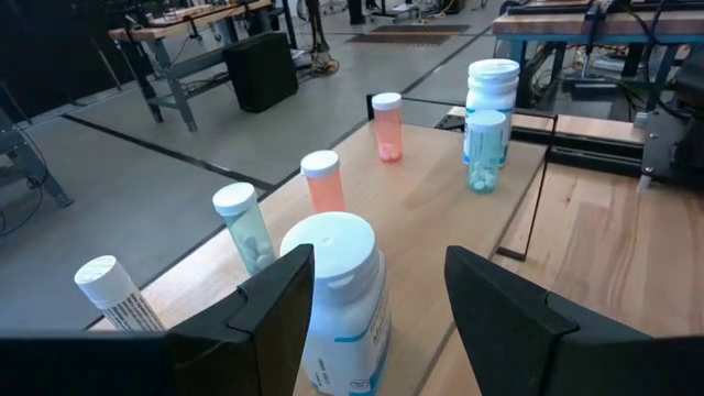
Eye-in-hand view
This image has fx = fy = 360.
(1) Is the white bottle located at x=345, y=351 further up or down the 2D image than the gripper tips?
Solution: Down.
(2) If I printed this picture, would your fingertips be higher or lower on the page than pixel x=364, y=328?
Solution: Higher.
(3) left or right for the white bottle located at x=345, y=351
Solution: Left.
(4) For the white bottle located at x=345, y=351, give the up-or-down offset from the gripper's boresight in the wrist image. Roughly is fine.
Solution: 51 mm down.
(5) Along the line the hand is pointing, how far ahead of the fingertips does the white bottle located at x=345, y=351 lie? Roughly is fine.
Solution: Approx. 17 mm.
